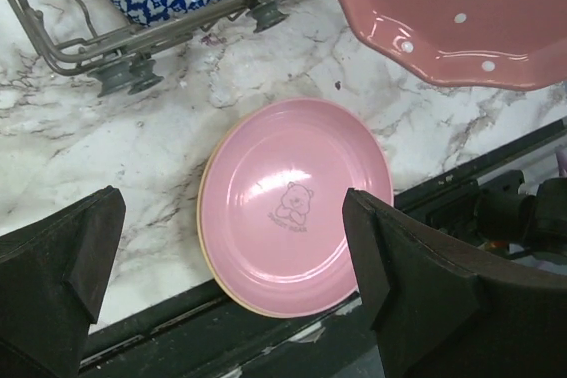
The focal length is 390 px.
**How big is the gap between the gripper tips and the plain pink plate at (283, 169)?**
Around 9 in

